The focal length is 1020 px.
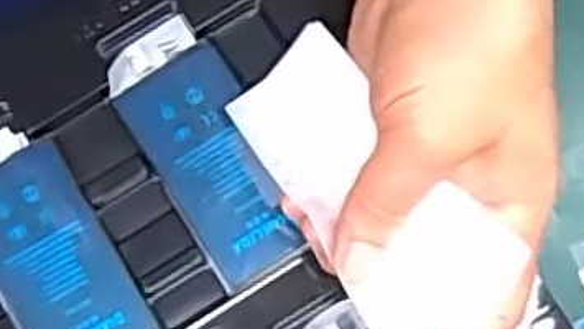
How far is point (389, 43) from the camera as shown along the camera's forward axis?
0.302 metres

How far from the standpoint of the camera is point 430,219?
1.045ft

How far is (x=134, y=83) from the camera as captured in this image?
0.380 metres

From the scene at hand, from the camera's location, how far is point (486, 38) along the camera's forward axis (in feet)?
0.945

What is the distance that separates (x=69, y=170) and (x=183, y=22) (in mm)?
70

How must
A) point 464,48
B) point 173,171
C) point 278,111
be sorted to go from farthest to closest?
1. point 173,171
2. point 278,111
3. point 464,48

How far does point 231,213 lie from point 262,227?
0.013 meters

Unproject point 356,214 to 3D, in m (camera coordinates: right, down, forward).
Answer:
(0.019, 0.015, 0.313)

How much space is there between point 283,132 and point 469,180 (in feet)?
0.206

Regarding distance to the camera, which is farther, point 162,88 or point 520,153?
point 162,88

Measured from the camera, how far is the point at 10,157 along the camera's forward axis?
37.4cm

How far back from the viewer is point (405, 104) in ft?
0.965

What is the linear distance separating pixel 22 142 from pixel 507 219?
0.179 metres

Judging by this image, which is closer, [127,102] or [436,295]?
[436,295]

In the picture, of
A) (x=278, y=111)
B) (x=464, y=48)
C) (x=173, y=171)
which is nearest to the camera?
(x=464, y=48)

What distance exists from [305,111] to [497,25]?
0.243 feet

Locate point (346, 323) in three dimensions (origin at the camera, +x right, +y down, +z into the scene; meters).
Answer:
(0.019, 0.058, 0.375)

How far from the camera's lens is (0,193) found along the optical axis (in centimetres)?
37.1

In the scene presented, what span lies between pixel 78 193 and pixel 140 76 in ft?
0.163

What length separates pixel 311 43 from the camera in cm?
33.9

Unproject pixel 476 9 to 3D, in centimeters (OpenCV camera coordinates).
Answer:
(5.1, -4.3, 29.0)

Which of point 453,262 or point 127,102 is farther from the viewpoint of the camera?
point 127,102

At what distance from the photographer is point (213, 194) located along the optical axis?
0.377m
